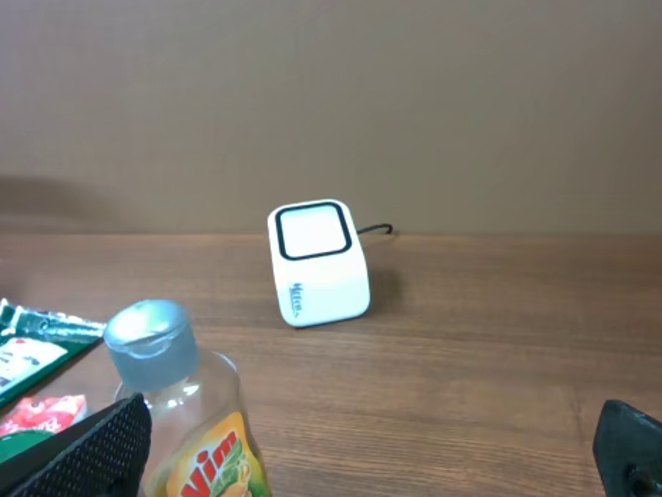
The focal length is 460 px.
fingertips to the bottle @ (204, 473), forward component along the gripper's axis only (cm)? 6.3 cm.
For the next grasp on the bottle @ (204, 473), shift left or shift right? Left.
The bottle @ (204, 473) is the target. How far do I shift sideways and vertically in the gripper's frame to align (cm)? 7.0 cm left, then 9.2 cm down.
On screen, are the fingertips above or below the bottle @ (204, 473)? Above.
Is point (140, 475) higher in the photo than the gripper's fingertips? No.
